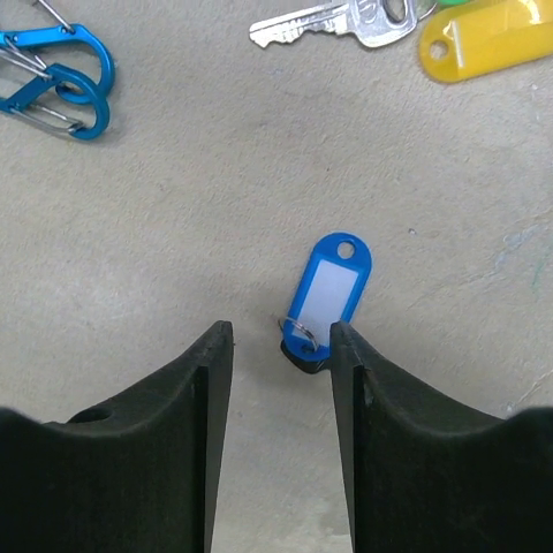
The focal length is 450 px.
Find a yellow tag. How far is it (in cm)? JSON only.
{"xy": [479, 37], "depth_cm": 14.1}
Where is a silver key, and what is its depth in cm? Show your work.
Location: (362, 17)
Opposite edges: (256, 24), (416, 24)
Size in pixels = 416 - 256 = 160 px
Real size ≈ 5.2 cm
Distance = focal length × real size / size in pixels = 450 × 5.2 / 160 = 14.6 cm
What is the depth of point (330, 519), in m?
0.19
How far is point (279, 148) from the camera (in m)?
0.15
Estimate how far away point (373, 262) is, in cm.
16.3
